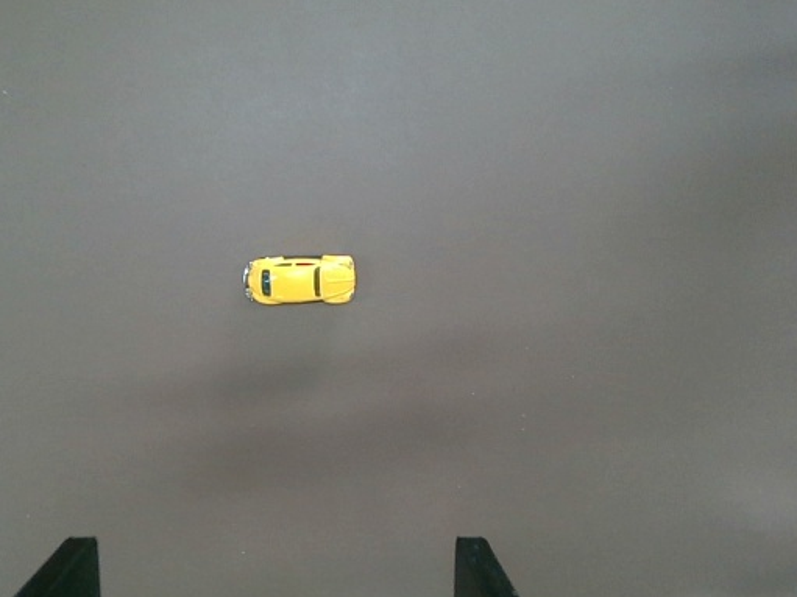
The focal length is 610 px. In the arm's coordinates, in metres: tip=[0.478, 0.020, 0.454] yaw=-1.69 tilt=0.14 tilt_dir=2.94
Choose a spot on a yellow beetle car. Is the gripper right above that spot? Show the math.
Yellow beetle car: at (289, 279)
Spot straight below the gripper: (310, 284)
Gap right in the image ≈ -0.021 m
Gap up in the image ≈ 0.005 m
Image right, in the arm's axes = (cos(yaw), sin(yaw)) = (cos(-1.69), sin(-1.69)) = (-0.119, -0.993)
Image up, in the arm's axes = (-sin(yaw), cos(yaw)) = (0.993, -0.119)
Move = gap right × image right + gap up × image up = -0.021 × (-0.119, -0.993) + 0.005 × (0.993, -0.119) = (0.007, 0.020) m
Target = tip + move = (0.478, 0.020) + (0.007, 0.020) = (0.485, 0.040) m
Distance to move = √(0.007² + 0.020²) = 0.021 m
Lined up (within 0.02 m)? 0.021 ≥ 0.02, so no
